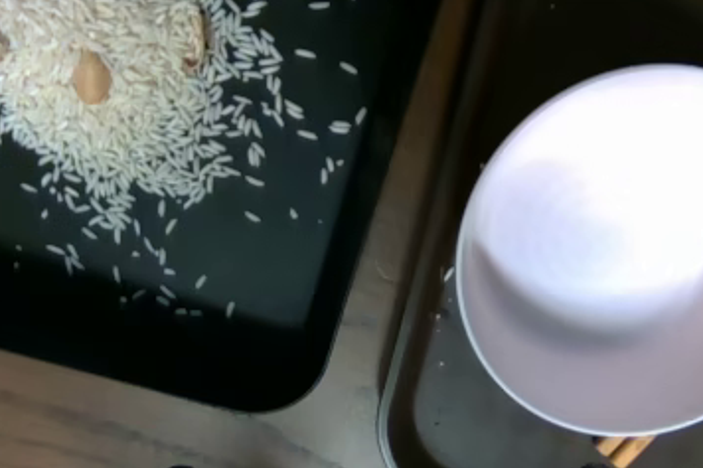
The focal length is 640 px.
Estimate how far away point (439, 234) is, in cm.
24.2
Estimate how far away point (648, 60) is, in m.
0.23
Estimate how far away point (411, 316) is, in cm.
24.9
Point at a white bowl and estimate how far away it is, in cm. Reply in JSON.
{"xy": [642, 243], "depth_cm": 24.0}
